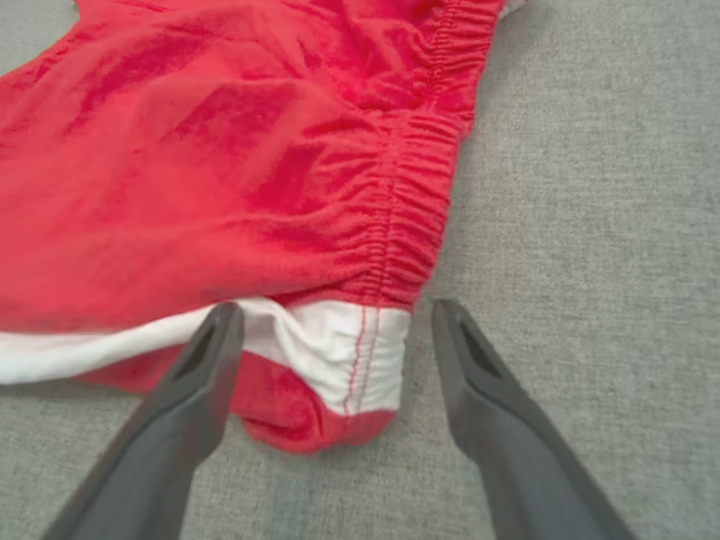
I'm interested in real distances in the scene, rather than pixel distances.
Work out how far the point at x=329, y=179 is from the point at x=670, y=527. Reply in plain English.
About 0.099 m.
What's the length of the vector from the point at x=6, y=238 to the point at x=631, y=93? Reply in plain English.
About 0.215 m.
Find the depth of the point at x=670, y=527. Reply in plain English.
It's about 0.094 m away.
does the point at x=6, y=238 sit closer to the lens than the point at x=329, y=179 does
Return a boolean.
false
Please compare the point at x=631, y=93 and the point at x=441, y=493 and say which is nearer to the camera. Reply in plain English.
Should be the point at x=441, y=493.
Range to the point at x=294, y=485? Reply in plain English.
Depth: 0.110 m.
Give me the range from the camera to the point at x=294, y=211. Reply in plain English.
The depth is 0.117 m.
